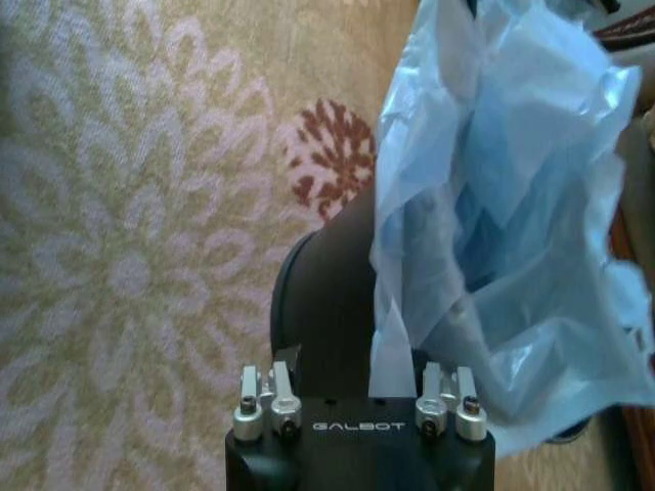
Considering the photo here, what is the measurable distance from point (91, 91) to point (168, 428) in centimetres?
28.4

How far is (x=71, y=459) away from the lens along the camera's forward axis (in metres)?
0.28

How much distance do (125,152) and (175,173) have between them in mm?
52

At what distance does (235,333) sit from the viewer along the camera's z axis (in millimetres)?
385

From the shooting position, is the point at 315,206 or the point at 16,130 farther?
the point at 315,206

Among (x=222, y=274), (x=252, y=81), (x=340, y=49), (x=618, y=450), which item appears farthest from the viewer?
(x=618, y=450)

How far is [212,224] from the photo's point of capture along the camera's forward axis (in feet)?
1.31

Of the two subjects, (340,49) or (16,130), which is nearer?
(16,130)

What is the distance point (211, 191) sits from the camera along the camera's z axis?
0.41 m

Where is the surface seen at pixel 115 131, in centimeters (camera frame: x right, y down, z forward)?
(-23.9, -10.1, 36.6)

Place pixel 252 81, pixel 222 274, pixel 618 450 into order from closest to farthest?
pixel 222 274 → pixel 252 81 → pixel 618 450

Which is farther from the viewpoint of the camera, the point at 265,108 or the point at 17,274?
the point at 265,108

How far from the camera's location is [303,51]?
0.57 meters

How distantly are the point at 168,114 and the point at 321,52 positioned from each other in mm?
299

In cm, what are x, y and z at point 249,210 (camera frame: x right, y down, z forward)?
(-10.6, -4.1, 43.3)

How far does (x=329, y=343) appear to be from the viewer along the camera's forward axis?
30.9cm

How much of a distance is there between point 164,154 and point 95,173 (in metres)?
0.07

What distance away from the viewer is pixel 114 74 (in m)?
0.38

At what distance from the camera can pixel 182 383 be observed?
0.34 meters

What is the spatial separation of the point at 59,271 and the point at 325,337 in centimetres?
25.3

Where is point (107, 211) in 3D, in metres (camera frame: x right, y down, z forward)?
(-0.231, -0.032, 0.343)

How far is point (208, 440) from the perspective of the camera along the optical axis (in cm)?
34.4

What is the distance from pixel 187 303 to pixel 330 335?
16.6 cm
